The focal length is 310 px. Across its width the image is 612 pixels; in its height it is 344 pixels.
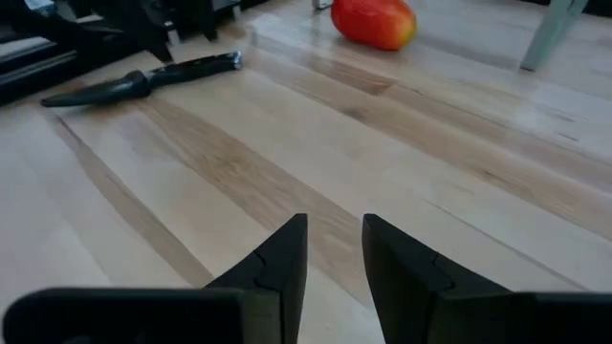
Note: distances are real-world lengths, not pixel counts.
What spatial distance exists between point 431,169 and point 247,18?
0.362 metres

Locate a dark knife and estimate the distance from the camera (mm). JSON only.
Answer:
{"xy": [143, 81], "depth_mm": 312}

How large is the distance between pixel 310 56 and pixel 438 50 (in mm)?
154

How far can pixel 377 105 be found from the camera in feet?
0.974

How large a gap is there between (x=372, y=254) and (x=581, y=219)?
7.76 inches

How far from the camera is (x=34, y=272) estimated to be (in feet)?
0.619

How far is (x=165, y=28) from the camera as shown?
1.262ft

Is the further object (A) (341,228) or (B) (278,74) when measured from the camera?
(B) (278,74)

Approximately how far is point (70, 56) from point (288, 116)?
0.265 metres

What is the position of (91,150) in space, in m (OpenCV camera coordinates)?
(-0.185, -0.021, 0.264)

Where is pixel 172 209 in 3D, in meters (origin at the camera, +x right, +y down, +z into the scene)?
(-0.095, 0.025, 0.219)

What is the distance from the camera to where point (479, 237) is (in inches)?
7.73

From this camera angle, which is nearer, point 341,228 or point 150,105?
point 341,228

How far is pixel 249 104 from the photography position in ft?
0.999

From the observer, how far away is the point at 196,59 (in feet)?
1.126

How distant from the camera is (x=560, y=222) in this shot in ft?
0.664

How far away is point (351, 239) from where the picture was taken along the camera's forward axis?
199 millimetres

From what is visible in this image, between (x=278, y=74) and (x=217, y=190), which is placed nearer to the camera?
(x=217, y=190)
